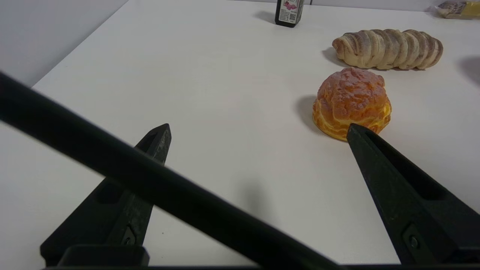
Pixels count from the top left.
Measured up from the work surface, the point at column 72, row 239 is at 4.2 inches.
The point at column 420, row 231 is 3.9 inches above the work surface.
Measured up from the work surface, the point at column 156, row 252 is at 0.0 inches.
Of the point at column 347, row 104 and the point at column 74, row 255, the point at column 347, row 104 is lower.
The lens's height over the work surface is 6.7 inches.
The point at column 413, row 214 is 3.9 inches above the work surface.
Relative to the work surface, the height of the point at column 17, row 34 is 1.8 inches.
